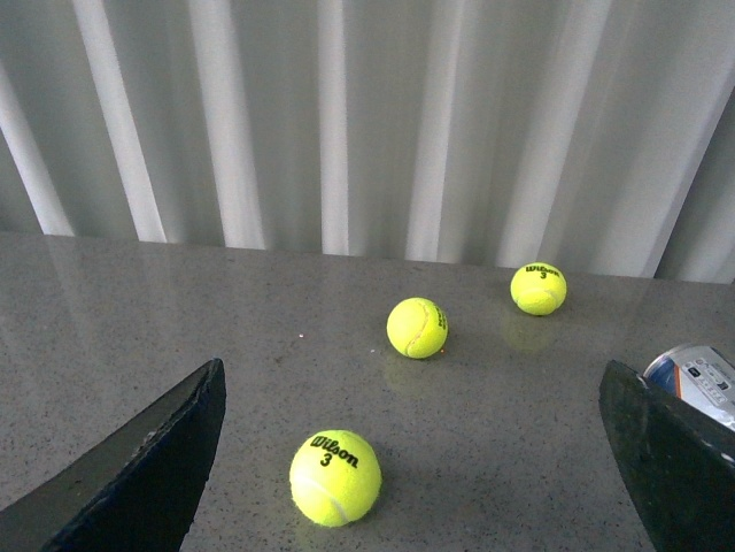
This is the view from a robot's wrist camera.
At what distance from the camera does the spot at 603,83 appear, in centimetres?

57.0 centimetres.

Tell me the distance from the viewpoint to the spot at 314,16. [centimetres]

54.5 centimetres.

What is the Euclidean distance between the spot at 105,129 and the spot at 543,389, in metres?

0.669 metres.

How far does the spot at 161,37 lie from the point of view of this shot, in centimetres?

58.2 centimetres.

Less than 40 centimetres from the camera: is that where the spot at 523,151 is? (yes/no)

No.

